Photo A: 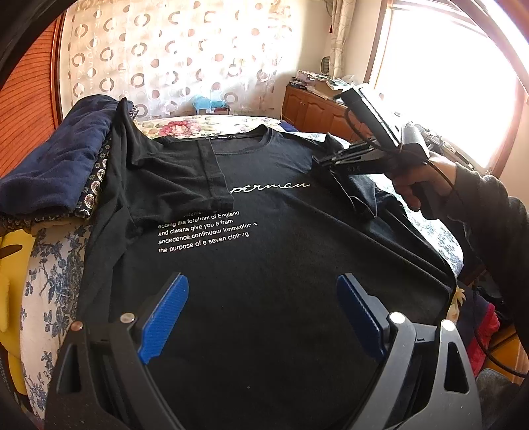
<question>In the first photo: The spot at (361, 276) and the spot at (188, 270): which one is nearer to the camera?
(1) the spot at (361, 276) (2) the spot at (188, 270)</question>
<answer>(2)</answer>
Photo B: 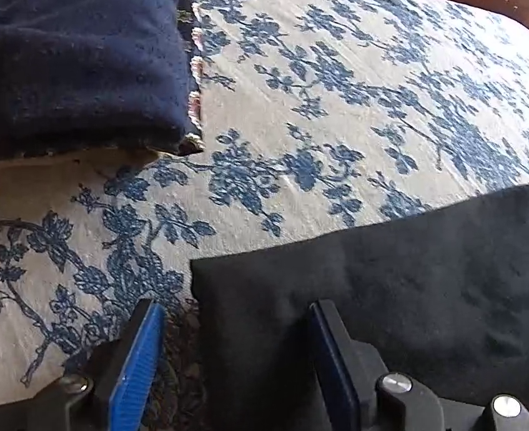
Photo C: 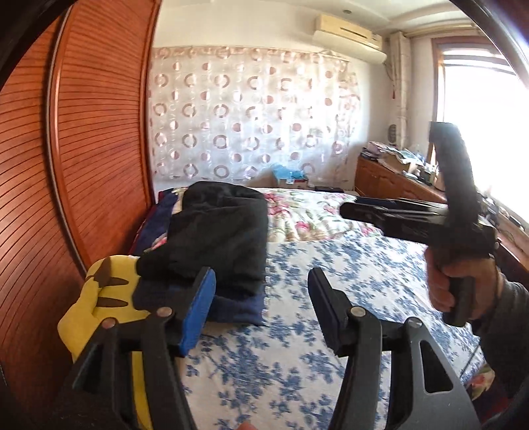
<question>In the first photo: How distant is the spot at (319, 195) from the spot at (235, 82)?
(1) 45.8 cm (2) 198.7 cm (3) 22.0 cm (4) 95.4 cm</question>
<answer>(2)</answer>
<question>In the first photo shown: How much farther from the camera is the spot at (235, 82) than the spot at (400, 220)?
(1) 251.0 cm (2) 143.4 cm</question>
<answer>(2)</answer>
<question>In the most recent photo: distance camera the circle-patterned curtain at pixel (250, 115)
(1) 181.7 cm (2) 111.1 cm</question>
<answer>(1)</answer>
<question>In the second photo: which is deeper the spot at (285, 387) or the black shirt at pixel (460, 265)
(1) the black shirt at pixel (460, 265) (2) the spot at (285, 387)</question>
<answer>(1)</answer>
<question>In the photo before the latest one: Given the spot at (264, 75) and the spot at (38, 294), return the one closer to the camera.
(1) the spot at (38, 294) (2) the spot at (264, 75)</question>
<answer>(1)</answer>
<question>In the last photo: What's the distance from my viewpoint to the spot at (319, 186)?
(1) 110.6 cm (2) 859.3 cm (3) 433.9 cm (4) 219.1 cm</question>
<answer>(4)</answer>
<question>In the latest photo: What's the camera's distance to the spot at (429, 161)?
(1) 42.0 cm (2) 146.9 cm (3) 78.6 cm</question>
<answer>(2)</answer>
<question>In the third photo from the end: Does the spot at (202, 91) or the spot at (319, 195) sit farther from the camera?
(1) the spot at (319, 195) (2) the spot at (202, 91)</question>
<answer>(2)</answer>
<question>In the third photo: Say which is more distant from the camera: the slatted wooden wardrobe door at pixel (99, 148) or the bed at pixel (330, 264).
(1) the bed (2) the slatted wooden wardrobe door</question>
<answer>(2)</answer>
